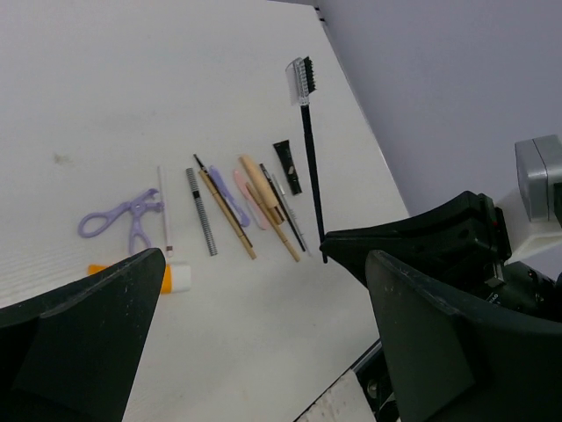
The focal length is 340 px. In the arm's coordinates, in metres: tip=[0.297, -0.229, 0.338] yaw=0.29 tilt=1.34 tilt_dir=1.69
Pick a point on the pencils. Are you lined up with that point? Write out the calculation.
Pencils: pixel (227, 211)
Going straight down, the gripper lands at: (112, 319)
Error right in the picture: about 0.128 m
Error up in the picture: about 0.161 m
Picture right, in the arm's axes = (cos(yaw), sin(yaw)) = (cos(0.29), sin(0.29)) = (0.958, 0.286)
Picture up, in the arm's axes = (-sin(yaw), cos(yaw)) = (-0.286, 0.958)
Move = error right * picture right + error up * picture up = 0.128 * (0.958, 0.286) + 0.161 * (-0.286, 0.958) = (0.077, 0.191) m
Goal = tip + move = (0.297, -0.229) + (0.077, 0.191) = (0.374, -0.038) m
Length of the move = sqrt(0.077^2 + 0.191^2) = 0.206 m
Lined up (within 0.02 m)? 0.206 >= 0.02, so no
